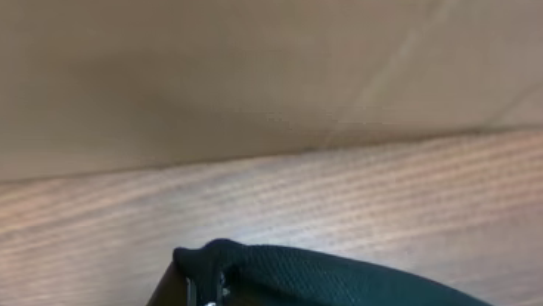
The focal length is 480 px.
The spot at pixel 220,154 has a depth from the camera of 369 mm.
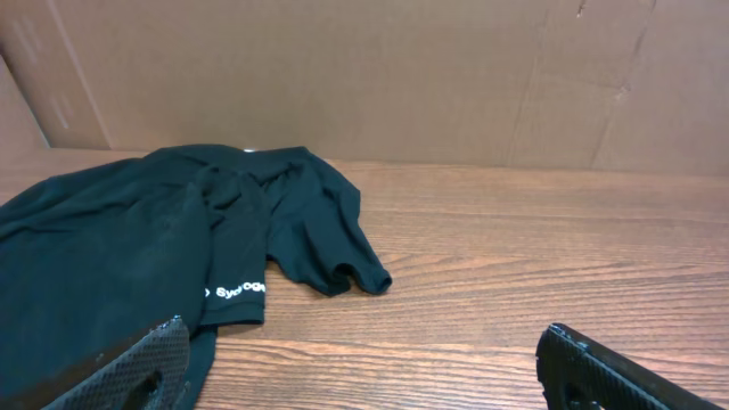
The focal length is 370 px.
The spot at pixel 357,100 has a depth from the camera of 567 mm.
